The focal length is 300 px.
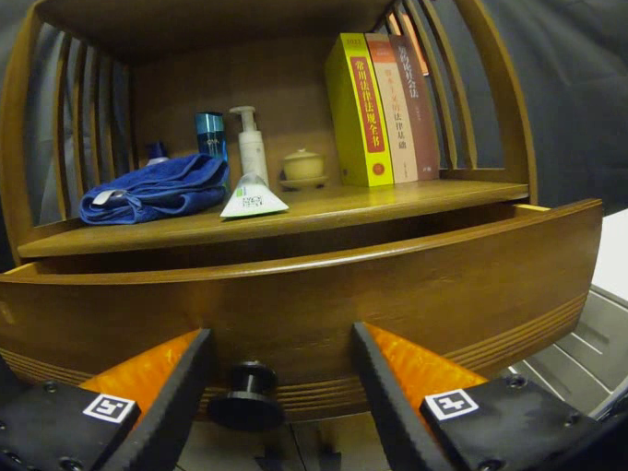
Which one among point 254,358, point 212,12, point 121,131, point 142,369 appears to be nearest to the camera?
point 142,369

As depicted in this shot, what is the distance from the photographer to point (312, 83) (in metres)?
0.49

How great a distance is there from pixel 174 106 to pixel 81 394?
1.873 ft

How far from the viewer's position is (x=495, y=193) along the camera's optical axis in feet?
0.78

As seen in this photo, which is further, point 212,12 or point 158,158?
point 158,158

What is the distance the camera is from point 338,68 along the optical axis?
392mm

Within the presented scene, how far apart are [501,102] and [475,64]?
100.0 centimetres

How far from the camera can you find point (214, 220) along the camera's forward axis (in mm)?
256

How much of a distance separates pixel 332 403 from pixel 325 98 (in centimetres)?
53.0

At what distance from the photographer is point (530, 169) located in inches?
9.17

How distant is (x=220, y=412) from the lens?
12.1 centimetres

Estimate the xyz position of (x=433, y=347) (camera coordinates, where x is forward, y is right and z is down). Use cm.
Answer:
(16.5, 7.5, 8.0)

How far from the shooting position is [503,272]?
0.16 meters

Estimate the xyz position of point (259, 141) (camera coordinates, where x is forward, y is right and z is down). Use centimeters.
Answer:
(50.0, -9.4, -18.9)

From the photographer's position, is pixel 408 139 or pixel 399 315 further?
pixel 408 139

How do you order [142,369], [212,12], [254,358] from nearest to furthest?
[142,369], [254,358], [212,12]

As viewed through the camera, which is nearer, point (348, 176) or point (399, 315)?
point (399, 315)

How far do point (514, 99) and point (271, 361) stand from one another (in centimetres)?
33.0

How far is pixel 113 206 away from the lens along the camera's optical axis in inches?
11.96

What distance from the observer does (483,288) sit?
0.16 m

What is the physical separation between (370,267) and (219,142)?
424 millimetres

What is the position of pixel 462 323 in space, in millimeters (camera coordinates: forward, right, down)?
(165, 93, 64)

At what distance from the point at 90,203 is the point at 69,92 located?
0.26 metres
